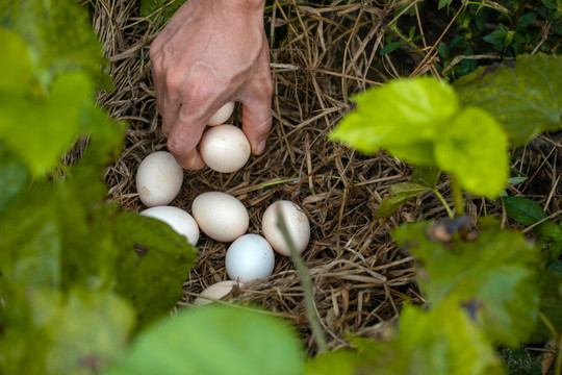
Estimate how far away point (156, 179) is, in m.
0.85
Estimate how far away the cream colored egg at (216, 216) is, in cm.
84.5
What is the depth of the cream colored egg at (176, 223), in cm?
82.7
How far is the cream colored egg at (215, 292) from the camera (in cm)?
79.3
